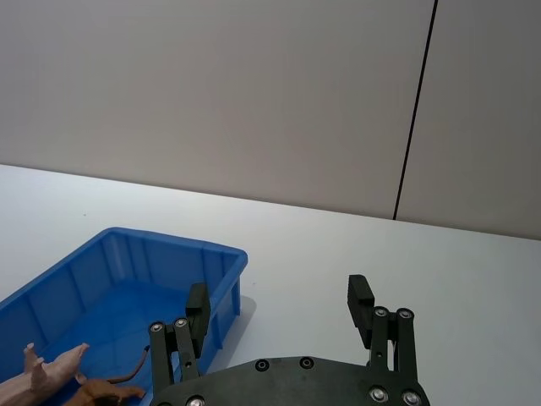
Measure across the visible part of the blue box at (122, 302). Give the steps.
Real span ≈ 15.3 cm
Endpoints: (120, 228), (125, 372)
Span in pixels = √((125 - 120)² + (372 - 228)²) = 144 px
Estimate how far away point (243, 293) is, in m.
0.395
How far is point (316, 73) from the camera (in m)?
0.493
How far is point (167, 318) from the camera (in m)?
0.356
